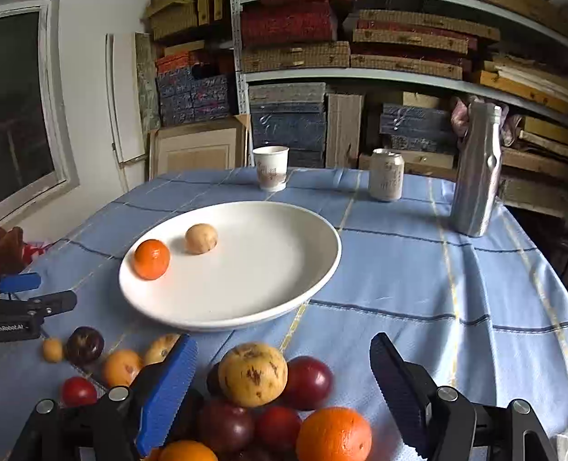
- Can you tell how far pixel 492,266 is from the camera in m? Use a full sentence.
- Pixel 492,266 has a depth from the camera of 0.300 m.
- If I drew a straight line from pixel 352,244 to pixel 422,363, how long would it be in m? Use a full sentence.
- The direct distance between pixel 352,244 and pixel 422,363 works out to 0.197 m.
- Need the camera-distance difference: pixel 453,56 minus pixel 405,335. Give it in m. Use a full sentence.
- Along the optical axis, pixel 453,56 lies beyond pixel 405,335 by 0.743 m.
- Find the depth of pixel 225,45. Give it in m. Use a full sentence.
- The distance between the lens and pixel 225,45 is 1.587 m.
- How far is pixel 492,266 away from pixel 405,335 in m? Use a full sentence.
- As the crow flies, pixel 492,266 to pixel 405,335 is 0.194 m.
- Between pixel 453,56 and pixel 361,45, how far is it in m? Use a full sentence.
- Pixel 361,45 and pixel 453,56 sit about 0.447 m from each other.
- Quick one: depth of pixel 422,363 in m? Use a full sentence.
- Along the camera's viewing axis, pixel 422,363 is 0.192 m out.
